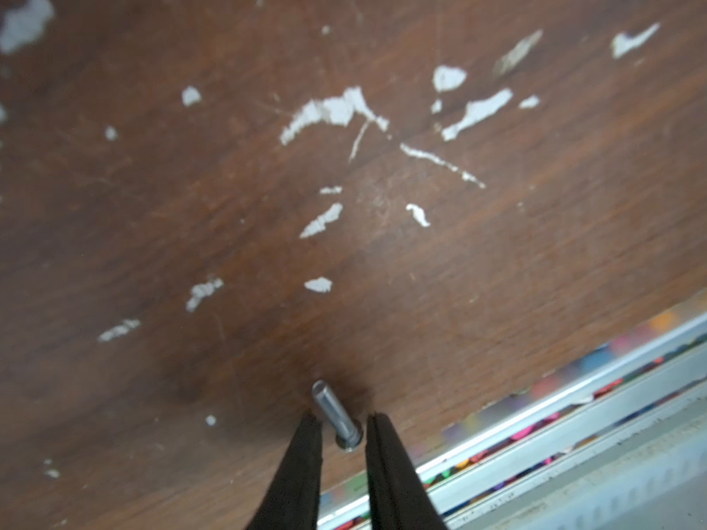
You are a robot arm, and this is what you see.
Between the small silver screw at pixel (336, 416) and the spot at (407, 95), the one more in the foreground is the spot at (407, 95).
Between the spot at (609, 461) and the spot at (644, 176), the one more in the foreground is the spot at (644, 176).
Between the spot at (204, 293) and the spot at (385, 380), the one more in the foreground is the spot at (204, 293).
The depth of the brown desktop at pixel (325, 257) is 7.3 cm.
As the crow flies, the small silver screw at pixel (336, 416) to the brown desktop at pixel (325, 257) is 5.0 cm.
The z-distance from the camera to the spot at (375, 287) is 8.1 cm.
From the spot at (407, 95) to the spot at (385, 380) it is 7.6 cm.
